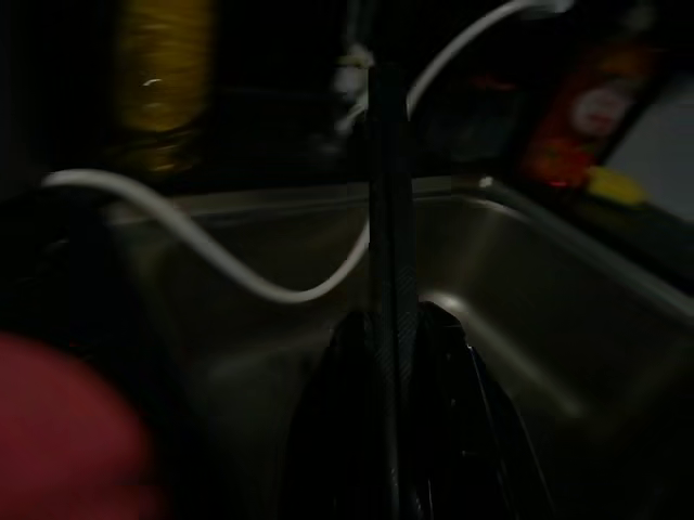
the spot at pixel (646, 208) range from camera ... 68.3cm
the spot at pixel (300, 352) range from camera ... 52.9cm
the spot at pixel (54, 353) range from camera ... 21.0cm
the spot at pixel (673, 330) range from camera ... 49.0cm
the spot at pixel (495, 281) range from camera ... 63.8cm
the spot at pixel (165, 98) range from camera ... 36.0cm
sensor-to-spot at pixel (49, 246) distance ... 27.1cm
